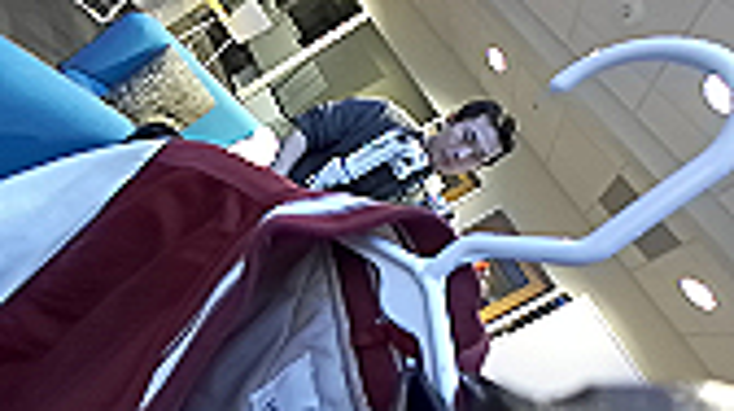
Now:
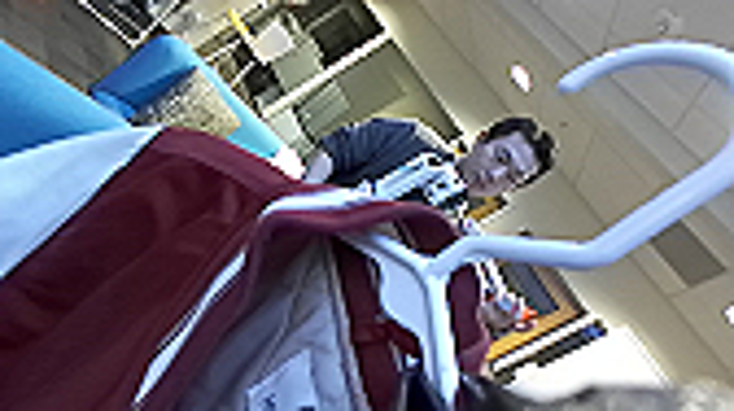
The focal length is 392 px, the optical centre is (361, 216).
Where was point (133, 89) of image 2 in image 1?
[104, 67]
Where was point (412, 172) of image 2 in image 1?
[379, 148]
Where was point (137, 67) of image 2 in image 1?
[107, 45]
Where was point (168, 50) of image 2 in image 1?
[140, 28]
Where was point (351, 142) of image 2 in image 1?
[325, 120]
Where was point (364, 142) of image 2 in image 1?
[338, 120]
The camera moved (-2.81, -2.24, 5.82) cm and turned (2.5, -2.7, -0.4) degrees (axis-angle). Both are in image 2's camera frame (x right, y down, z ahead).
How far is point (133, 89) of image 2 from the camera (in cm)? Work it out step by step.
Same point in image 1: (104, 67)
Lens distortion: small
With the camera's turn undone = (104, 67) rotated by (-2.5, 2.7, 0.4) degrees = (134, 89)
Disparity in x = 134 − 133 = 1 px, too small to triangulate
Depth ≈ 153.9 cm
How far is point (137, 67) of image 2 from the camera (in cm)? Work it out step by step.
Same point in image 1: (107, 45)
Lens distortion: small
With the camera's turn undone = (107, 45) rotated by (-2.5, 2.7, 0.4) degrees = (138, 68)
Disparity in x = 138 − 137 = 1 px, too small to triangulate
Depth ≈ 154.3 cm
